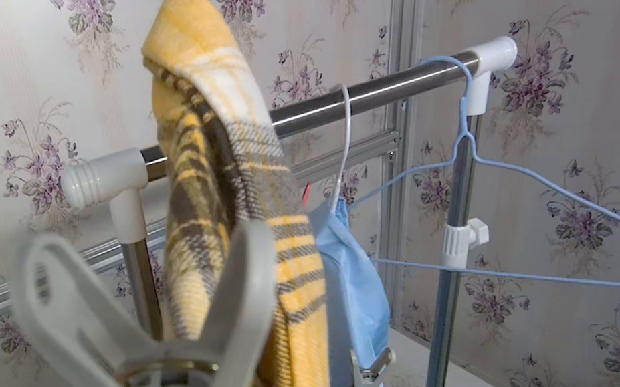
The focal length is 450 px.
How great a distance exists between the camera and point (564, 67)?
0.811 m

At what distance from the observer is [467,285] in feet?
3.273

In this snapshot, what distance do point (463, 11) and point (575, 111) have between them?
0.226 m

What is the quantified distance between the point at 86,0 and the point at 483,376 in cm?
97.3

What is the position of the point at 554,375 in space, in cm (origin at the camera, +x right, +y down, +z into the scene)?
(41.6, 31.2, 92.1)

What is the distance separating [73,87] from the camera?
557mm

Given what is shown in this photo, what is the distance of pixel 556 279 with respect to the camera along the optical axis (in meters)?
0.881

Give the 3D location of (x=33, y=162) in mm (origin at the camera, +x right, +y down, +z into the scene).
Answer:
(-363, -44, 536)

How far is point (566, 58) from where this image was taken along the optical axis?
0.807 meters

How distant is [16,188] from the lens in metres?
0.525

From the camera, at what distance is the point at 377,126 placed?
3.205ft

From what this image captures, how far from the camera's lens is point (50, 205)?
1.845 feet

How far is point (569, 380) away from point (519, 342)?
8.9 cm

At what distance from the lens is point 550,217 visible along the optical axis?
2.845ft

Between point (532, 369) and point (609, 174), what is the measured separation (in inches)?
14.00

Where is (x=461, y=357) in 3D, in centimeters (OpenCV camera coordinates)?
(30.6, 33.1, 104.4)

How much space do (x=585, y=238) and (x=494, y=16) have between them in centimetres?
35.2
